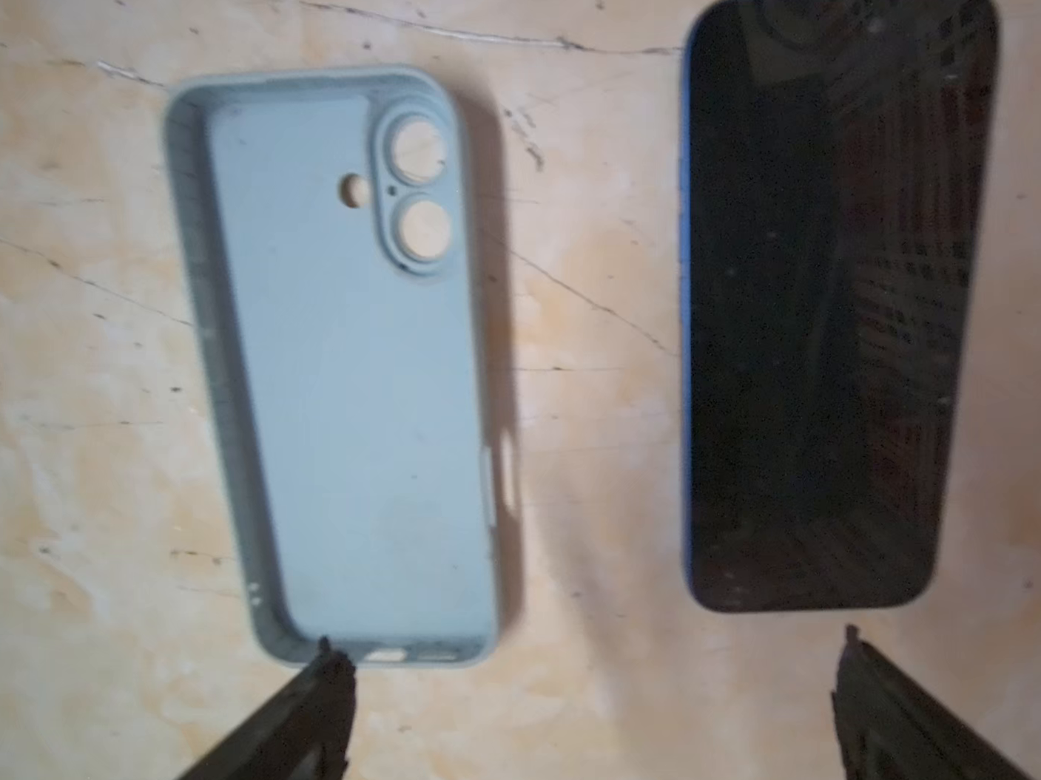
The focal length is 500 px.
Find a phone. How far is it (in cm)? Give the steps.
Location: (837, 85)
Endpoints: (681, 292), (968, 299)
Apparent span = √((968 − 681)² + (299 − 292)²) = 287 px
Actual span ≈ 7.1 cm
Distance from the camera = focal length × actual span / apparent span = 500 × 7.1 / 287 = 12.4 cm
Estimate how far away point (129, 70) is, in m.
0.125
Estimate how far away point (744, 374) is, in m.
0.130
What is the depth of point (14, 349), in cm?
14.0
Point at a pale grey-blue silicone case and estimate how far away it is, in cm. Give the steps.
Location: (339, 340)
Endpoints: (308, 71), (359, 663)
Apparent span = √((359 − 308)² + (663 − 71)²) = 594 px
Actual span ≈ 15.6 cm
Distance from the camera = focal length × actual span / apparent span = 500 × 15.6 / 594 = 13.1 cm
